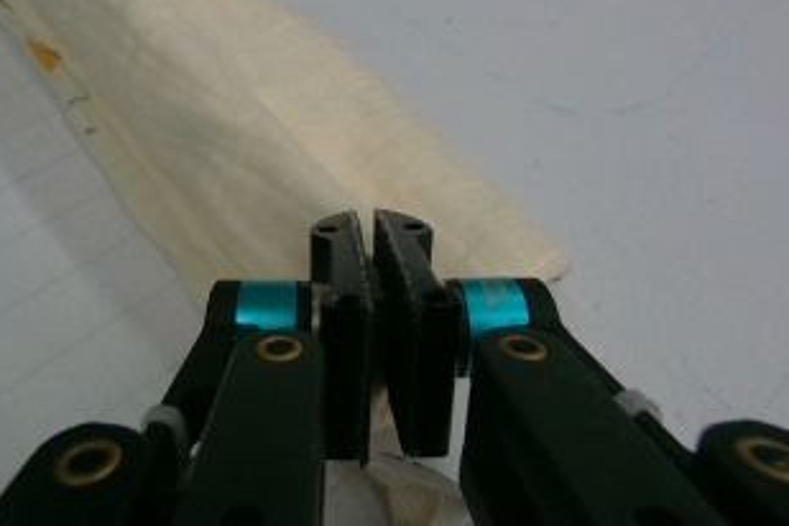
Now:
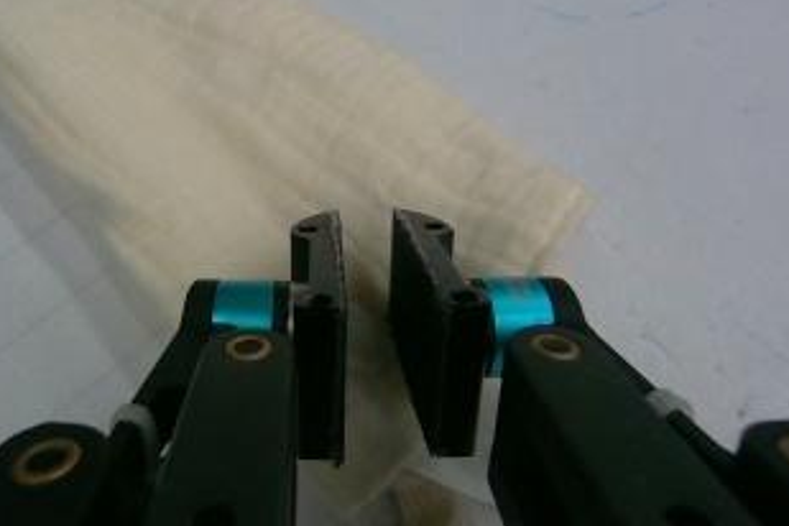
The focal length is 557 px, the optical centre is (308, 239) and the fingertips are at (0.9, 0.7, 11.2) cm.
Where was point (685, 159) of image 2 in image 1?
[656, 237]
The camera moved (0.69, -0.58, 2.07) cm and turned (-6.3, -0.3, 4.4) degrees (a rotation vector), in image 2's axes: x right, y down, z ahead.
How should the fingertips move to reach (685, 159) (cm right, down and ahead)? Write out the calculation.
Same point in image 1: (656, 237)
Lens distortion: small
Without the rotation = (656, 237) rotated by (6.3, 0.3, -4.4) degrees = (660, 148)
Disparity in x = 660 − 685 = -25 px
Pixels from centre = 660 − 308 = 352 px
Depth = (focal length × move right − pixels from centre × move ahead) / disparity = (557 × 0.69 − 352 × 2.07) / (-25) = (384.33 − 728.64) / (-25) = -344.31 / (-25) = 13.8 cm
Right of the camera = (x − centre x) × depth / focal length = (685 − 308) × 13.8 / 557 = 9.3 cm
Down from the camera = (y − centre y) × depth / focal length = (159 − 239) × 13.8 / 557 = -2.0 cm
Offset = (right, down, depth) − fingertips = (9.3, -2.0, 13.8) − (0.9, 0.7, 11.2) = (8.4, -2.7, 2.6) cm
Between the fingers? no
